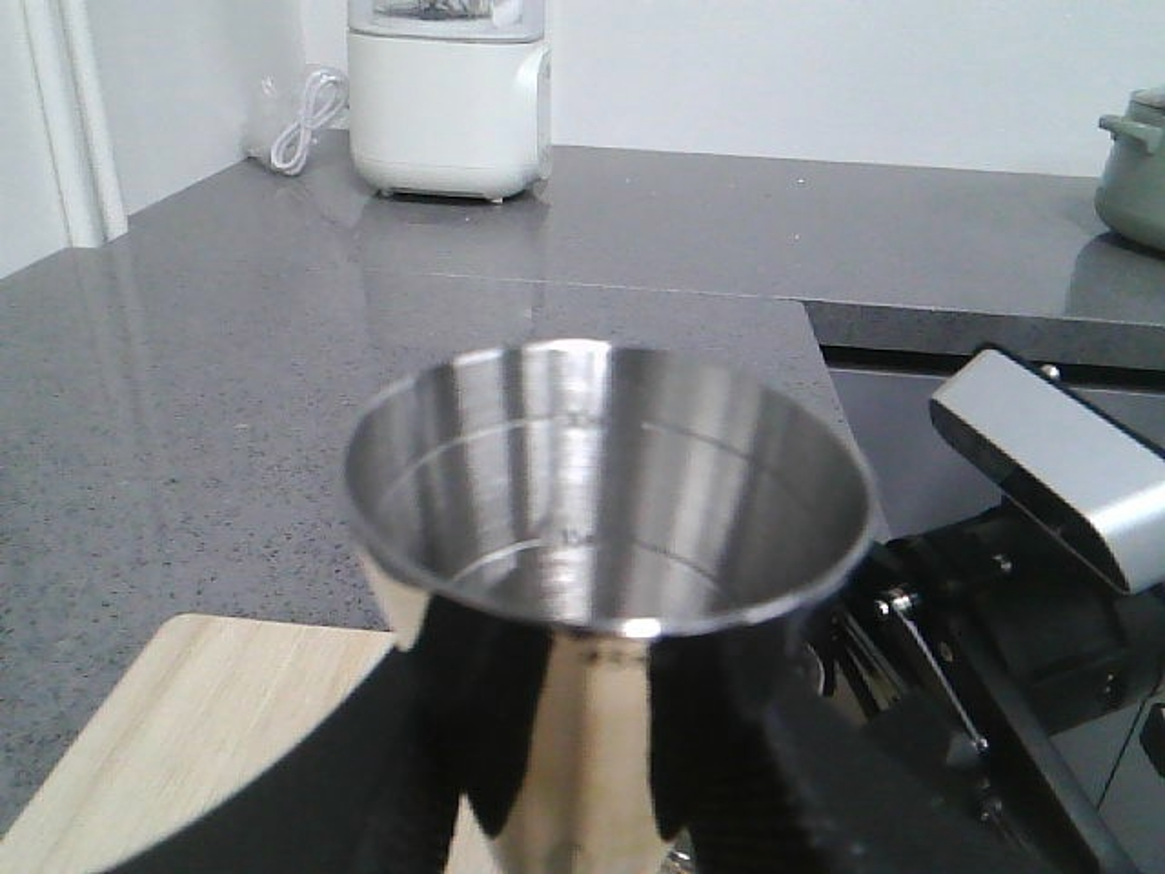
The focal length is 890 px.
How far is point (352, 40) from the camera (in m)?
0.84
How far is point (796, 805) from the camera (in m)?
0.07
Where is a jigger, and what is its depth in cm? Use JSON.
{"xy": [605, 528], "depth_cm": 12.2}
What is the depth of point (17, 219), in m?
0.67
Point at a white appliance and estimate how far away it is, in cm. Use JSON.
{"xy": [450, 73], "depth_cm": 83.2}
